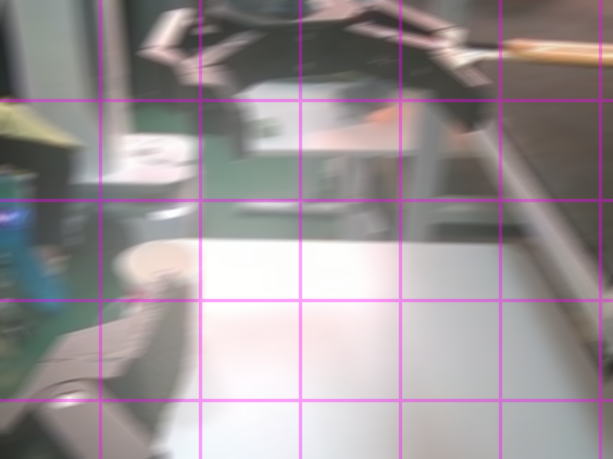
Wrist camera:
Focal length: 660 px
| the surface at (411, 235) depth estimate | 51.3 inches |
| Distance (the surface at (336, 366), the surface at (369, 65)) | 20.2 inches |
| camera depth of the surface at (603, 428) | 27.1 inches |
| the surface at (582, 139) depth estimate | 31.9 inches |
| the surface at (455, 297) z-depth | 35.2 inches |
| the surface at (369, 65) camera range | 13.3 inches |
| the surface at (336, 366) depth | 31.0 inches |
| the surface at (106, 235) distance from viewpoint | 98.0 inches |
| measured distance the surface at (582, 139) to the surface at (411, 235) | 20.8 inches |
